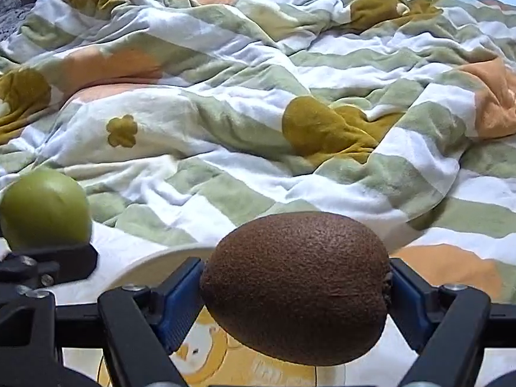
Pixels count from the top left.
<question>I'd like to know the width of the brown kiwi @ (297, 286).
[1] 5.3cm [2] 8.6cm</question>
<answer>1</answer>
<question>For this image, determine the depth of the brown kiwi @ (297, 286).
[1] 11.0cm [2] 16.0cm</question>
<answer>1</answer>
